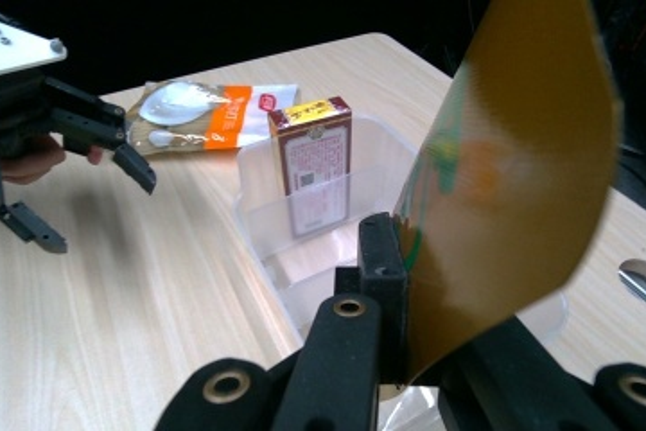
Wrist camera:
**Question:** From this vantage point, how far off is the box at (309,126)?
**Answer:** roughly 0.284 metres

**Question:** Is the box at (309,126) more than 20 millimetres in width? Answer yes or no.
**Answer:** yes

